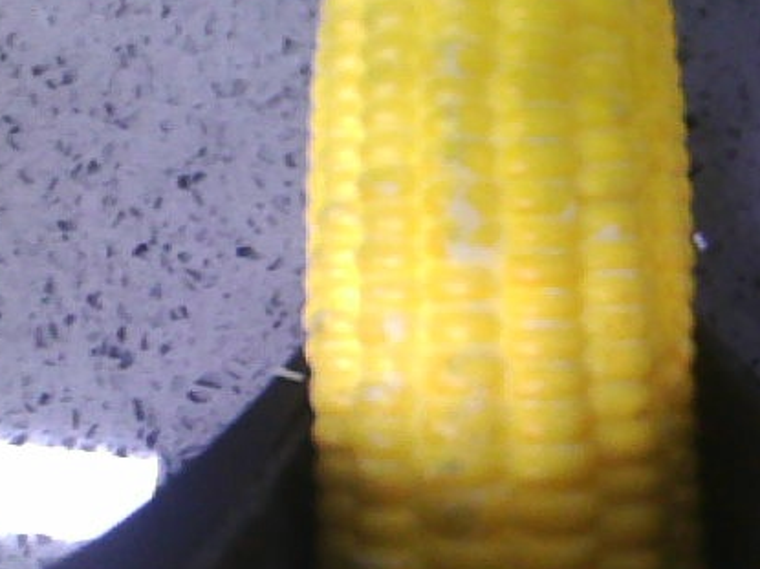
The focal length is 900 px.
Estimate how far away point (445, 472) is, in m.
0.083
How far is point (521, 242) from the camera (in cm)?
8.6
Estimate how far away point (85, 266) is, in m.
0.133
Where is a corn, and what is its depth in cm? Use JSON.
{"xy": [497, 280], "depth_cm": 8.5}
